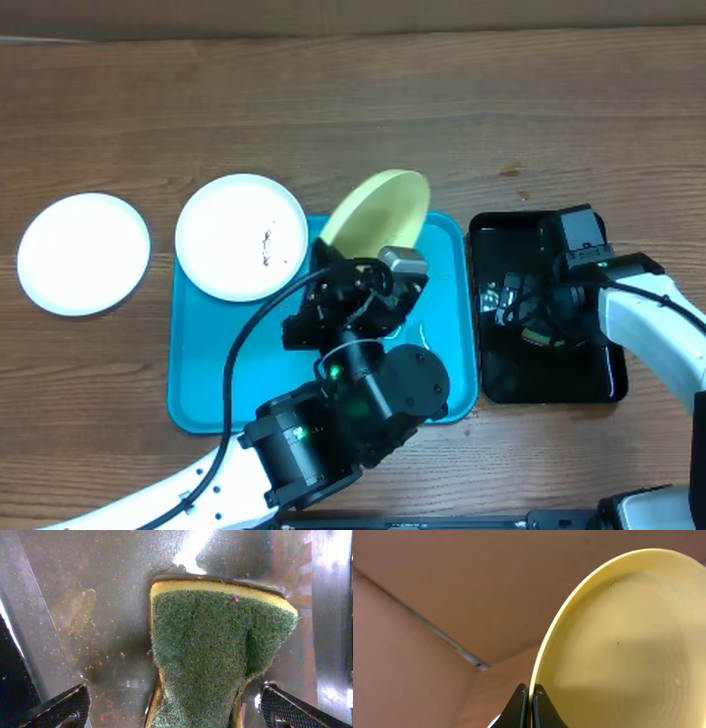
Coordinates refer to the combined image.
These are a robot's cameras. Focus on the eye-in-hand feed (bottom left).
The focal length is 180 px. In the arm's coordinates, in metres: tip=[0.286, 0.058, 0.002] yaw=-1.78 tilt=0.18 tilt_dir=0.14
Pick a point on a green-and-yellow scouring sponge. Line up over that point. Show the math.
Green-and-yellow scouring sponge: pixel (214, 651)
Going straight down, the gripper lands at: (174, 693)
Gap right in the picture ≈ 0.018 m
Gap up in the picture ≈ 0.028 m
Picture right, in the arm's axes = (cos(yaw), sin(yaw)) = (cos(-1.78), sin(-1.78)) = (-0.208, -0.978)
Picture up, in the arm's axes = (-sin(yaw), cos(yaw)) = (0.978, -0.208)
Move = gap right · picture right + gap up · picture up = 0.018 · (-0.208, -0.978) + 0.028 · (0.978, -0.208) = (0.024, -0.023) m
New position = tip + move = (0.286, 0.058) + (0.024, -0.023) = (0.310, 0.035) m
Distance to move = √(0.024² + (-0.023)²) = 0.033 m
Lined up to begin with (within 0.02 m)? 0.033 ≥ 0.02, so no
